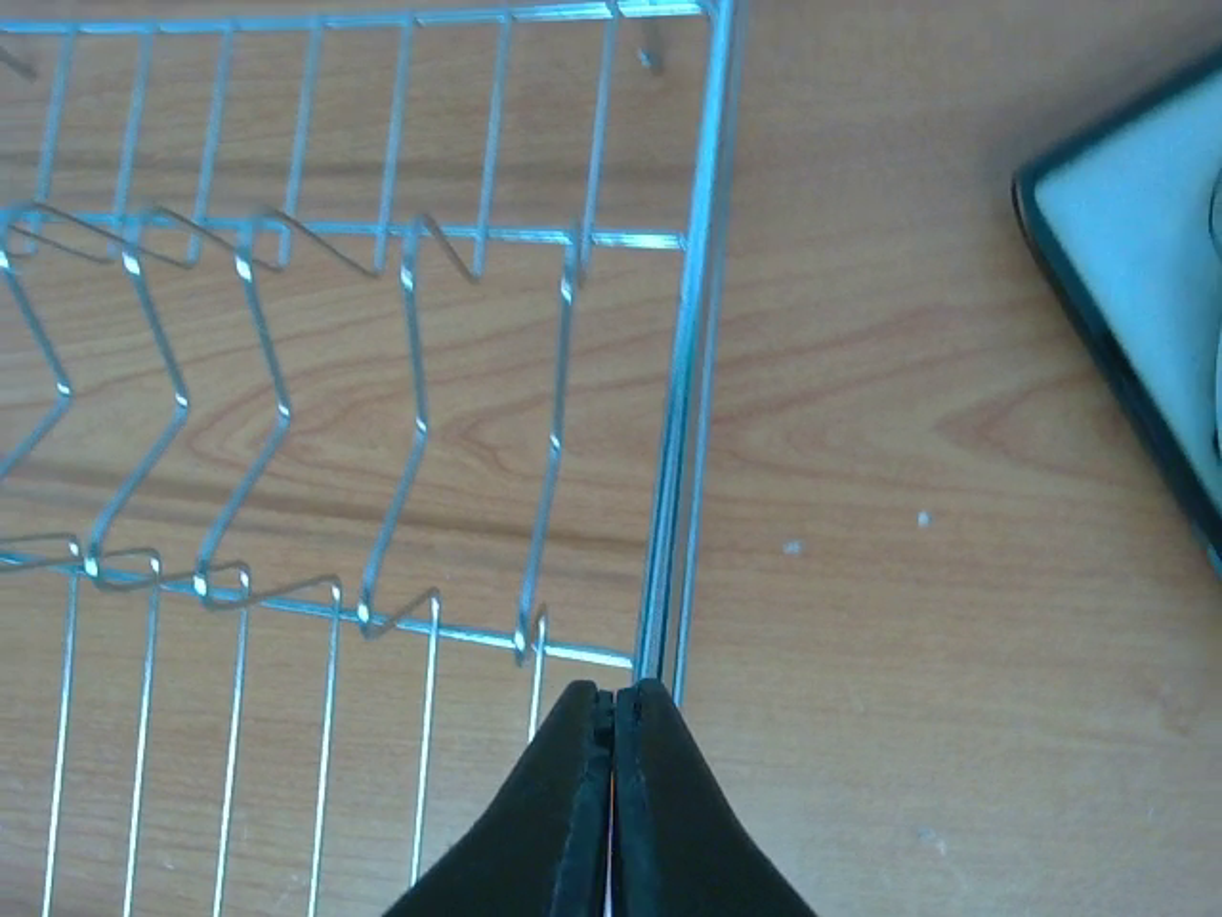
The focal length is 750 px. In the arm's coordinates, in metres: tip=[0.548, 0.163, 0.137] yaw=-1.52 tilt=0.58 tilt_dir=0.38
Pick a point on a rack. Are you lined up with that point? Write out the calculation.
Rack: at (121, 237)
Going straight down, the gripper lands at: (714, 593)
Gap right in the image ≈ -0.203 m
Gap up in the image ≈ 0.120 m
Image right, in the arm's axes = (cos(yaw), sin(yaw)) = (cos(-1.52), sin(-1.52)) = (0.051, -0.999)
Image up, in the arm's axes = (-sin(yaw), cos(yaw)) = (0.999, 0.051)
Move = gap right × image right + gap up × image up = -0.203 × (0.051, -0.999) + 0.120 × (0.999, 0.051) = (0.110, 0.209) m
Goal = tip + move = (0.548, 0.163) + (0.110, 0.209) = (0.658, 0.372) m
Length of the move = √(0.110² + 0.209²) = 0.236 m
Lined up (within 0.02 m)? 0.236 ≥ 0.02, so no
